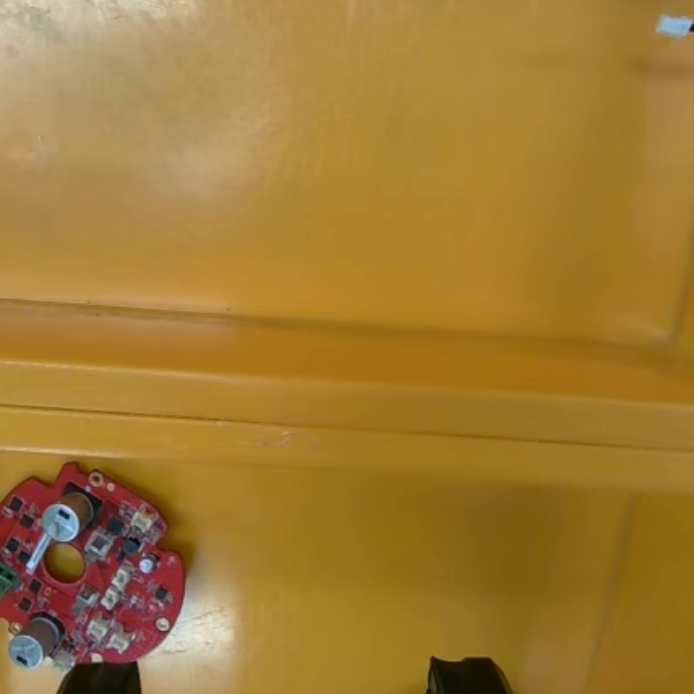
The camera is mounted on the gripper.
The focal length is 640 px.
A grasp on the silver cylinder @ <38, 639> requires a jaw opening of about 14 millimetres.
